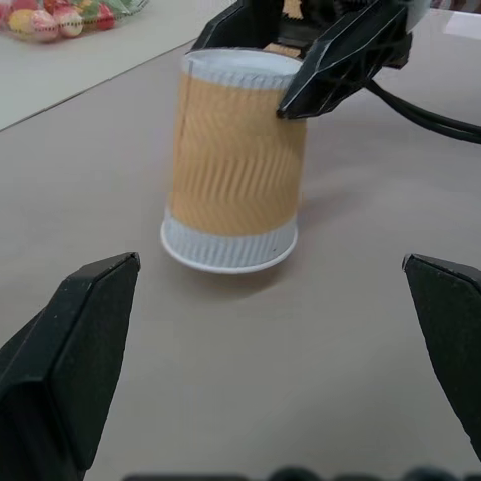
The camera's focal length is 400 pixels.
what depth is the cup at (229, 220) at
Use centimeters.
About 18 centimeters from the camera.
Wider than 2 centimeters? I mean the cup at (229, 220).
Yes
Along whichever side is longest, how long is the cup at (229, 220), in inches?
About 4 inches, I think.
